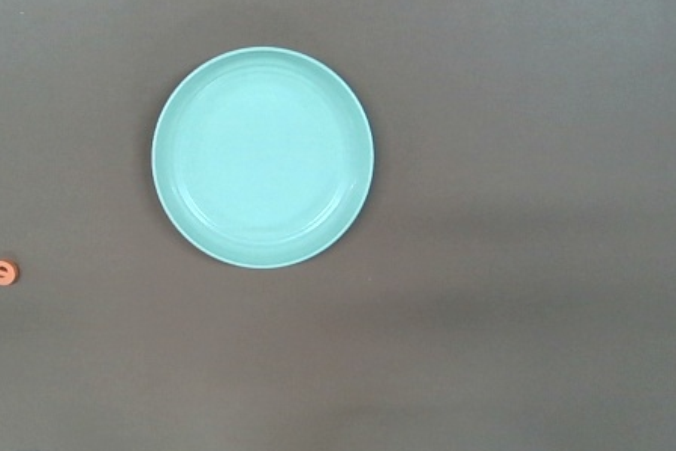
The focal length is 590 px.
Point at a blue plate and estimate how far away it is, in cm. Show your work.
Location: (261, 142)
Edges: (153, 157), (373, 157)
Size in the image = 373 − 153 = 220 px
Physical size ≈ 19.7 cm
Distance = focal length × physical size ÷ size in the image = 590 × 19.7 ÷ 220 = 52.8 cm
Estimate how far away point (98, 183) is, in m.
0.55
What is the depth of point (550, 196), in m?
0.56
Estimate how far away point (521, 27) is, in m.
0.51
